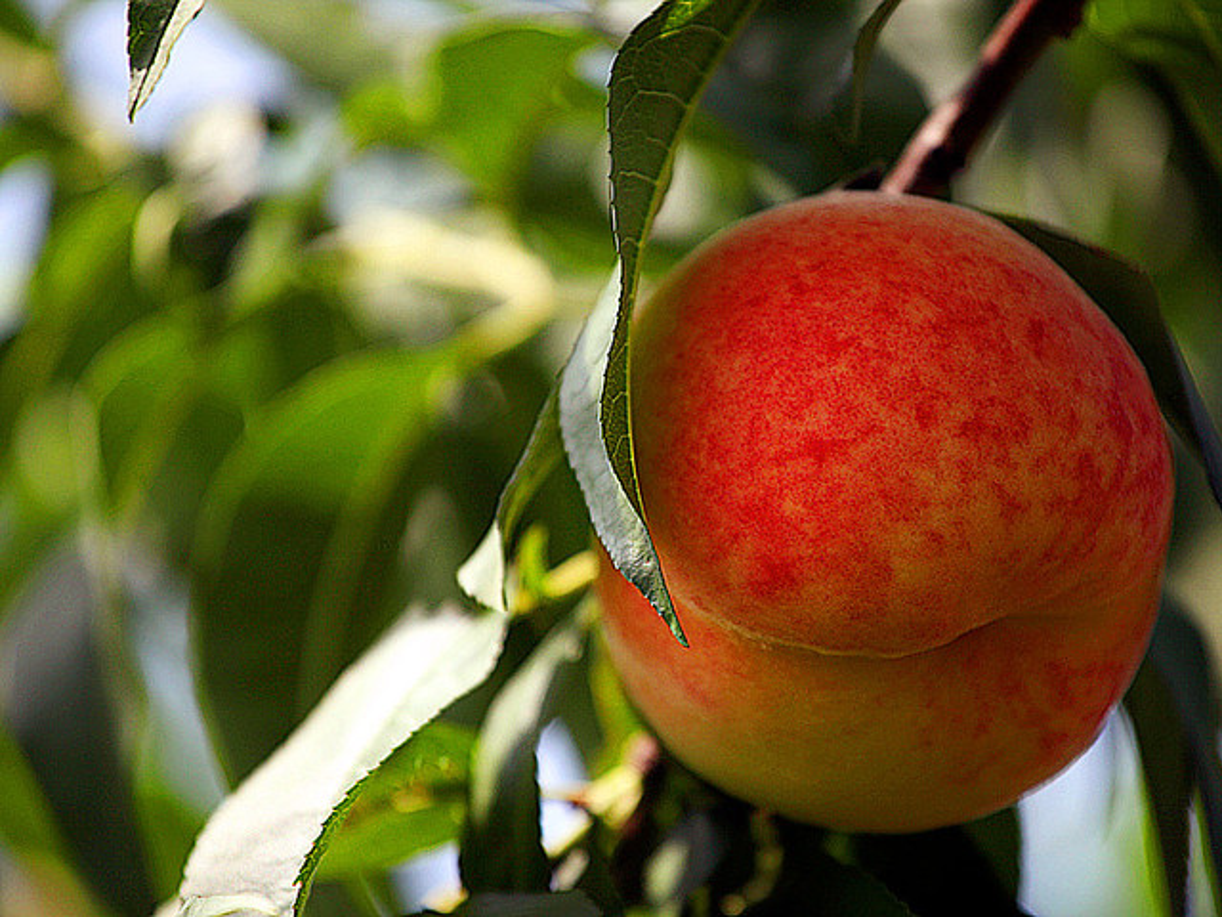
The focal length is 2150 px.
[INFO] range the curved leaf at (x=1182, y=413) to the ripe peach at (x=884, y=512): 5 centimetres.
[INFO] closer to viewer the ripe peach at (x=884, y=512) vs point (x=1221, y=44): The ripe peach at (x=884, y=512).
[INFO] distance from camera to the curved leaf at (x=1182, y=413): 25 centimetres.
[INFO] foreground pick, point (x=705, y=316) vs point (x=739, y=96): Point (x=705, y=316).
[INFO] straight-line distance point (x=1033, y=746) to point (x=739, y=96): 12 centimetres.
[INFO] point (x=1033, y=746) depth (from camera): 25 centimetres.
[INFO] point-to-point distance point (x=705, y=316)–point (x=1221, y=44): 11 centimetres.
